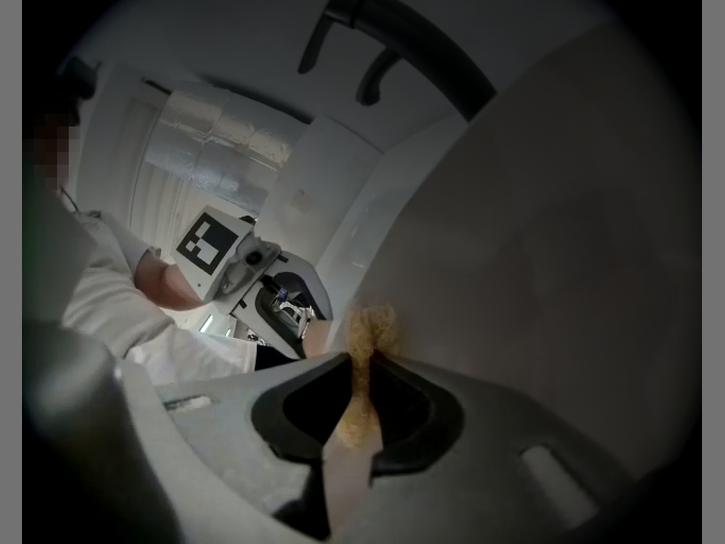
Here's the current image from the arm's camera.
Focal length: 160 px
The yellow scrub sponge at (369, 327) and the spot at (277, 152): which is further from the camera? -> spot at (277, 152)
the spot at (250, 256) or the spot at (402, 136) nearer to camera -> spot at (250, 256)
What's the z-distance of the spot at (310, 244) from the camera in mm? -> 497
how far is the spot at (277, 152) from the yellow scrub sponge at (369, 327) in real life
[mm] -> 605
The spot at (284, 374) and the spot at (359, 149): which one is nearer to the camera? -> spot at (284, 374)
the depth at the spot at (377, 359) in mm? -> 97
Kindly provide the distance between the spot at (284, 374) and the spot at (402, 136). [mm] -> 445
